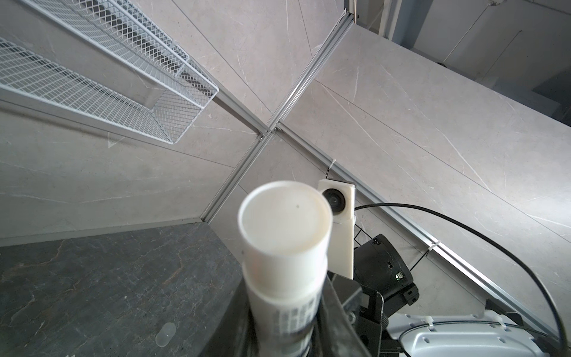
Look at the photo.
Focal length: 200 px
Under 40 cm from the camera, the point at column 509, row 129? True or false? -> false
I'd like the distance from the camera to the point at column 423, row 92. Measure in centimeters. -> 67 cm
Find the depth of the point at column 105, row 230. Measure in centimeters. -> 47 cm
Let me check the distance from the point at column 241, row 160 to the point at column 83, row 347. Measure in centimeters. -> 60 cm
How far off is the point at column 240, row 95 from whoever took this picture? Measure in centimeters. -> 60 cm
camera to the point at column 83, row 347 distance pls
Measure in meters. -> 0.30 m
